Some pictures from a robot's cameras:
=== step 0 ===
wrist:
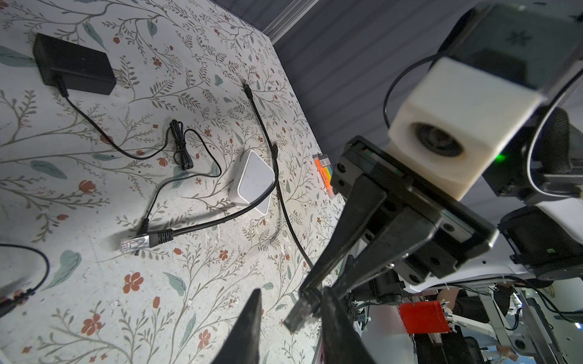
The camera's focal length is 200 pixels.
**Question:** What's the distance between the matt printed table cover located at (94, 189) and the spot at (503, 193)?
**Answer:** The distance is about 0.372 m.

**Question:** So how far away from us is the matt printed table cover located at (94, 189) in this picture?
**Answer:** Its depth is about 0.194 m.

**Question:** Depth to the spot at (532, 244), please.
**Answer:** Somewhere near 0.313 m.

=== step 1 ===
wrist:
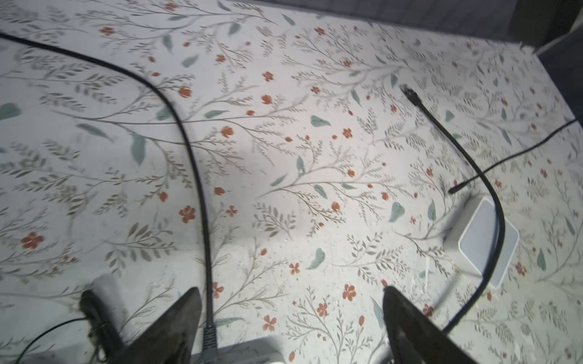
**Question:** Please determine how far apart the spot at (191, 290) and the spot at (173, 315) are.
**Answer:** ~0.015 m

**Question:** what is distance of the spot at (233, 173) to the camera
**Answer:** The depth is 0.247 m.

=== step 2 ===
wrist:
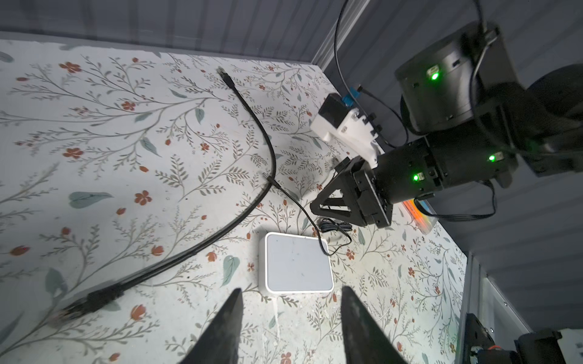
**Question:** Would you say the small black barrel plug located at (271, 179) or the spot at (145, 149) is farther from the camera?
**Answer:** Looks like the small black barrel plug located at (271, 179).

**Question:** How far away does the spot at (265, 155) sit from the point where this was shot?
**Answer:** Looks like 0.367 m.

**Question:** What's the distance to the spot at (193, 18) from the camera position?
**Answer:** Depth: 0.385 m.

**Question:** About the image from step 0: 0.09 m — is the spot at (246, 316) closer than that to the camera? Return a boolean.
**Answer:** True

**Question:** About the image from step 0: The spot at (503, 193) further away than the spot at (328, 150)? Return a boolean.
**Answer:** False

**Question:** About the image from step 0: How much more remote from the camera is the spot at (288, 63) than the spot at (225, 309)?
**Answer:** About 0.508 m further away.

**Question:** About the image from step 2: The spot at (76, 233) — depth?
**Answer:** Somewhere near 0.193 m.

